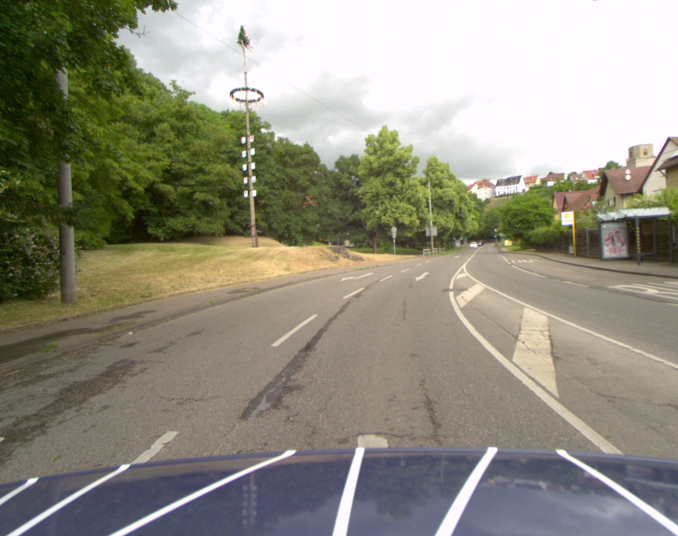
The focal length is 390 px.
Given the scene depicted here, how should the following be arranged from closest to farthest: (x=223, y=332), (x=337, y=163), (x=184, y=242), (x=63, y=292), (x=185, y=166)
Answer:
(x=223, y=332), (x=63, y=292), (x=185, y=166), (x=184, y=242), (x=337, y=163)

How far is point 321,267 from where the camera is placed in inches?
1026

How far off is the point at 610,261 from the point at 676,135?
26.5m

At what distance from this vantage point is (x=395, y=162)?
43.1 meters

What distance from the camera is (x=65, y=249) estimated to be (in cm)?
1044

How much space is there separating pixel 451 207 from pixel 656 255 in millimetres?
41890

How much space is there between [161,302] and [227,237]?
33361 millimetres

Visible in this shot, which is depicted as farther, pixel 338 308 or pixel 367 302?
pixel 367 302

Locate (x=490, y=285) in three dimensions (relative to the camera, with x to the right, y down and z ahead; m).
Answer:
(6.00, 0.67, 15.11)

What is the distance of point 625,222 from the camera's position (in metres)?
20.1

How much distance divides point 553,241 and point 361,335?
1427 inches

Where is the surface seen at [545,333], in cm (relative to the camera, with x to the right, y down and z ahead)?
(388, 121, 715)

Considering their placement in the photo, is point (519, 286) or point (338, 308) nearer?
point (338, 308)

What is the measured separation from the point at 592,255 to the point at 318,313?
75.6 ft

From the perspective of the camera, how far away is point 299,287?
54.3 feet

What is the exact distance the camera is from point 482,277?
1863 cm

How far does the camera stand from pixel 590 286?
1361 cm

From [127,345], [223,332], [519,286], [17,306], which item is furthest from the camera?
[519,286]

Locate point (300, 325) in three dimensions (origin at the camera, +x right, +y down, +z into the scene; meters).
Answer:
(-0.83, 1.25, 8.73)

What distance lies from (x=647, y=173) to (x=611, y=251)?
35.0 m

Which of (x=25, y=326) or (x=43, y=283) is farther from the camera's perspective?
(x=43, y=283)

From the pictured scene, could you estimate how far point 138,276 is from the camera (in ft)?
53.4

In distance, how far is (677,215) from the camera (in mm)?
16349
